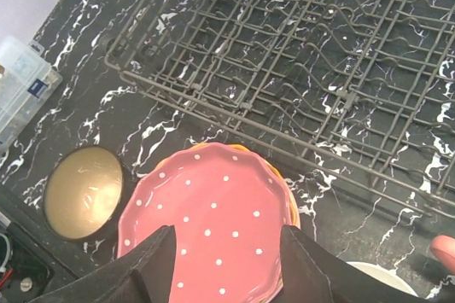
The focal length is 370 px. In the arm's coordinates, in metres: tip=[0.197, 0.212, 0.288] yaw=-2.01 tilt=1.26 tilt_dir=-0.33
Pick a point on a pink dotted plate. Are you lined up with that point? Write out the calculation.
Pink dotted plate: pixel (214, 193)
Where the gripper would land if lowered straight down: (315, 290)
Error right in the image ≈ -0.094 m
Error up in the image ≈ 0.104 m
Image right, in the arm's axes = (cos(yaw), sin(yaw)) = (cos(-2.01), sin(-2.01)) = (-0.425, -0.905)
Image up, in the arm's axes = (-sin(yaw), cos(yaw)) = (0.905, -0.425)
Move = error right × image right + error up × image up = -0.094 × (-0.425, -0.905) + 0.104 × (0.905, -0.425) = (0.134, 0.041) m
Goal = tip + move = (0.197, 0.212) + (0.134, 0.041) = (0.331, 0.253) m
Distance to move = √(0.134² + 0.041²) = 0.140 m
Lined up (within 0.02 m)? 0.140 ≥ 0.02, so no
